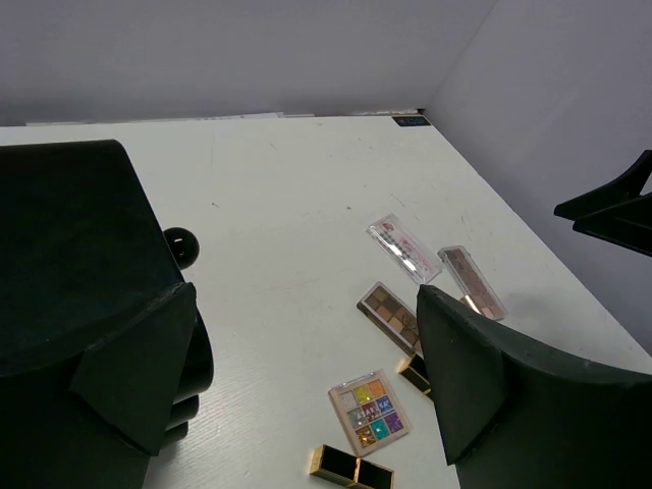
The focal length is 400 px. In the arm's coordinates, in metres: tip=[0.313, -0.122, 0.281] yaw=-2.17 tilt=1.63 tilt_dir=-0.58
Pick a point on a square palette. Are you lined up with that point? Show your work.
Square palette: pixel (370, 413)
Where the gripper would land if lowered straight down: (196, 471)
Error right in the picture ≈ 0.166 m
Error up in the picture ≈ 0.070 m
Picture right, in the arm's axes = (cos(yaw), sin(yaw)) = (cos(-2.17), sin(-2.17)) = (-0.564, -0.826)
Picture up, in the arm's axes = (-sin(yaw), cos(yaw)) = (0.826, -0.564)
Move = error right × picture right + error up × picture up = 0.166 × (-0.564, -0.826) + 0.070 × (0.826, -0.564) = (-0.036, -0.177) m
Target = tip + move = (0.313, -0.122) + (-0.036, -0.177) = (0.277, -0.299) m
Distance to move = √((-0.036)² + (-0.177)²) = 0.181 m
Lined up (within 0.02 m)? 0.181 ≥ 0.02, so no
